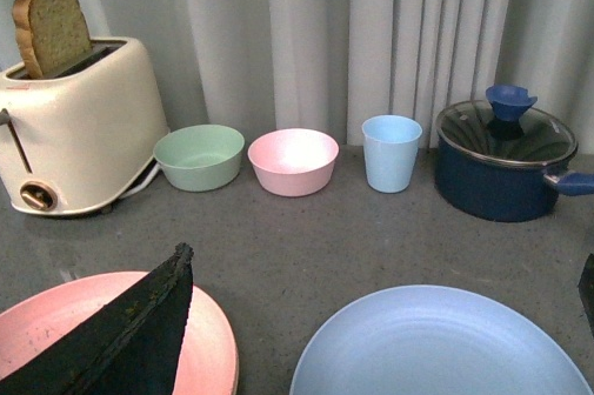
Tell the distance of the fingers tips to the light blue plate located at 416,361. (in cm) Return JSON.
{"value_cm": 32.3}
